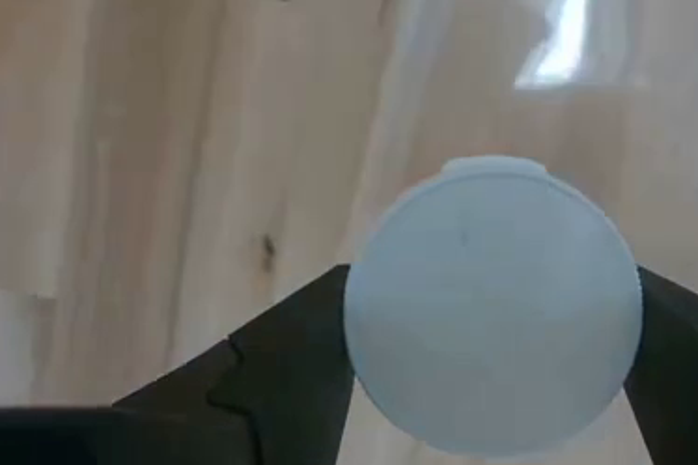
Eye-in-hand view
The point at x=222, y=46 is 0 mm above the table.
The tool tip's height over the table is 66 mm.
